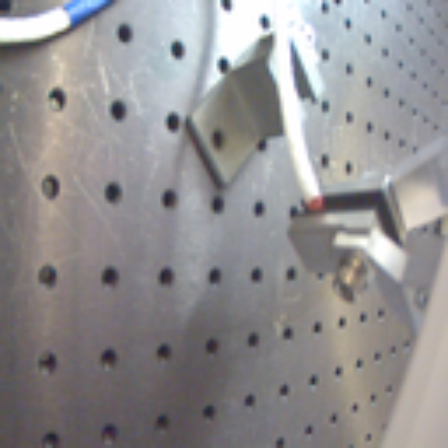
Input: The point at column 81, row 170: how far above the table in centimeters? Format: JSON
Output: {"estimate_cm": 0.0}
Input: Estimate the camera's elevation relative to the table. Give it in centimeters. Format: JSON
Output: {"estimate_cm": 14.1}
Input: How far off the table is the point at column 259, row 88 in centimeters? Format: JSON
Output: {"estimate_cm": 1.7}
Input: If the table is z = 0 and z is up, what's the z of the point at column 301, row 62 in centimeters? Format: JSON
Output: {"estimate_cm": 2.8}
